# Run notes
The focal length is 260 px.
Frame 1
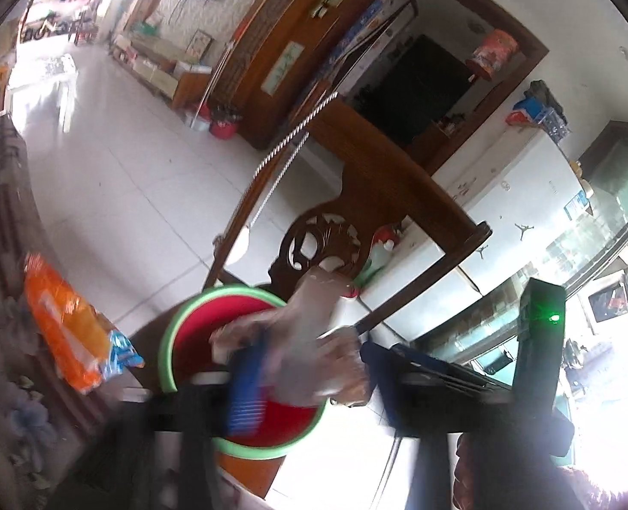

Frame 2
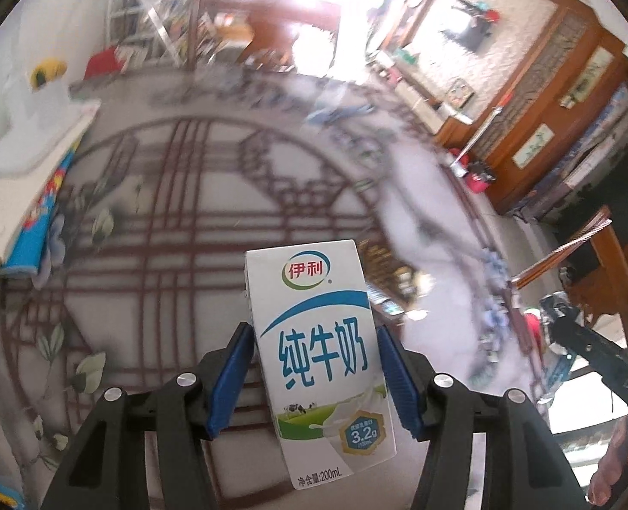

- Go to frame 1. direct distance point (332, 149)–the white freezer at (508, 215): 106.2 cm.
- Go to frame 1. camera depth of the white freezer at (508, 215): 99.9 cm.
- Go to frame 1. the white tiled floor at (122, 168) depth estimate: 116.7 cm.
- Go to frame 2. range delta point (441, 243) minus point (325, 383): 20.9 cm.
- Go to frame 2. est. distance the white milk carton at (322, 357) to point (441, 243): 26.5 cm.
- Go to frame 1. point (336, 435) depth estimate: 97.4 cm.
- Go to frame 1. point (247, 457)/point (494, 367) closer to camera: Point (247, 457).
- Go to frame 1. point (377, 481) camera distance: 89.0 cm.
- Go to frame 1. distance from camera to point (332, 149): 42.4 cm.
